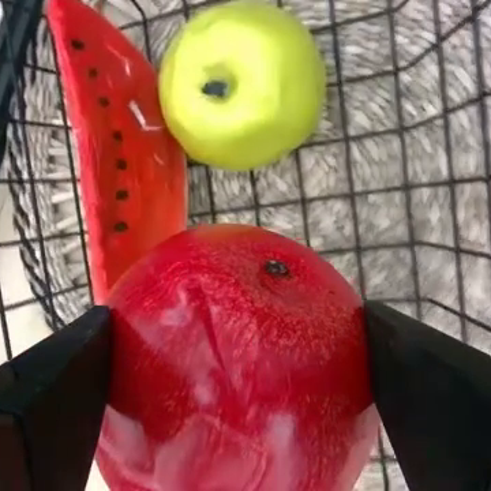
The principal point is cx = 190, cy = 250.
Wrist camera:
Query: I need the 3D location of the watermelon slice in the camera's coordinate frame (x right, y down, z forward). What is it in cm?
Result: [-3.6, -4.6, 20.7]
